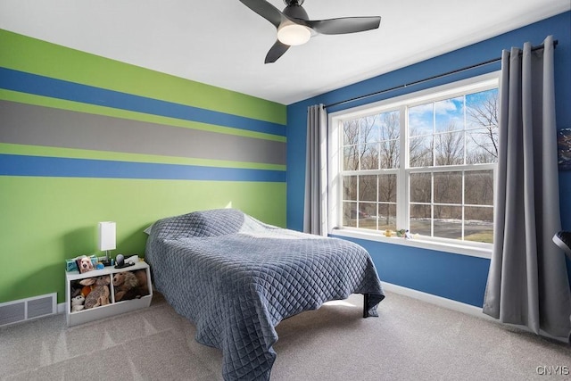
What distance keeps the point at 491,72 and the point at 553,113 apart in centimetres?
63

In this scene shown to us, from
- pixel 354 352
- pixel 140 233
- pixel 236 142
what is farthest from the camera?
pixel 236 142

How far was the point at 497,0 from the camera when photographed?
2068mm

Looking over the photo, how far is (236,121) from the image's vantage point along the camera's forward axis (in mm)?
3934

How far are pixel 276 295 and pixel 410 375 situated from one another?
96 cm

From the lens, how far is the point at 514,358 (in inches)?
76.7

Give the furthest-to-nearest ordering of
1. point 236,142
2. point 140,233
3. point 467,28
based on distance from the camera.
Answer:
point 236,142
point 140,233
point 467,28

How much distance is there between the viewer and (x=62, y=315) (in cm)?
260

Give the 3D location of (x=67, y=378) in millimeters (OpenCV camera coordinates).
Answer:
(-1315, 1135, 1717)

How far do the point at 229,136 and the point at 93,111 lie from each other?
1.55 metres

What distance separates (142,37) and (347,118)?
2528 millimetres

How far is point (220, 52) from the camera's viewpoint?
9.27 ft

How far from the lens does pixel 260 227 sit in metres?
3.43

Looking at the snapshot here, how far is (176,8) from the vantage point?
2.14 meters

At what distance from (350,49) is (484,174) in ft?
5.78

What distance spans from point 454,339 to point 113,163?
3.48 m

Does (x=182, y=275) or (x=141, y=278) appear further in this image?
(x=141, y=278)

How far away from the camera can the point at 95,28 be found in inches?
94.9

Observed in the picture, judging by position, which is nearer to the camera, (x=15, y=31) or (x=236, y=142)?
(x=15, y=31)

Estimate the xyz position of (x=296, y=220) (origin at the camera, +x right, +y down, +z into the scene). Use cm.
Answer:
(17, 47, 437)

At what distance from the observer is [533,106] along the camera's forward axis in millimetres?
2264

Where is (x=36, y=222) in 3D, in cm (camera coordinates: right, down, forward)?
(-223, 29, 255)

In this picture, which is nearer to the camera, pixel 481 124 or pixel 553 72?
pixel 553 72
